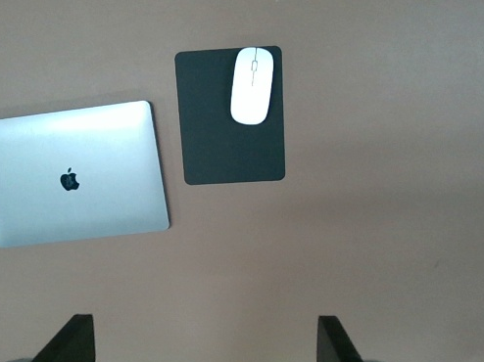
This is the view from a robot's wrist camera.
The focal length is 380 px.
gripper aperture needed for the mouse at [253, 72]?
The mouse at [253, 72]: about 0.056 metres.
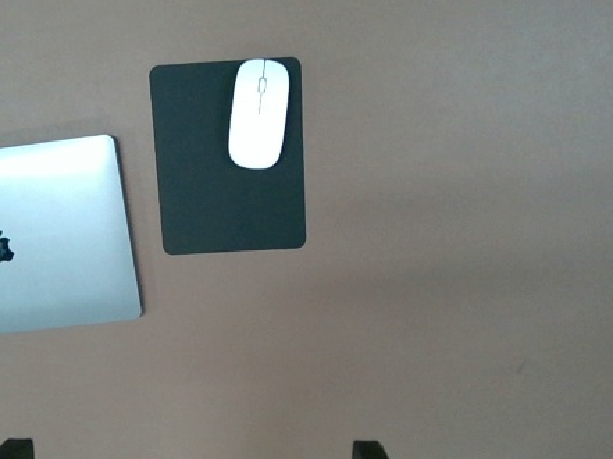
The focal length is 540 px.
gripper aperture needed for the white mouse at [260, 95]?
The white mouse at [260, 95]: about 0.056 metres.
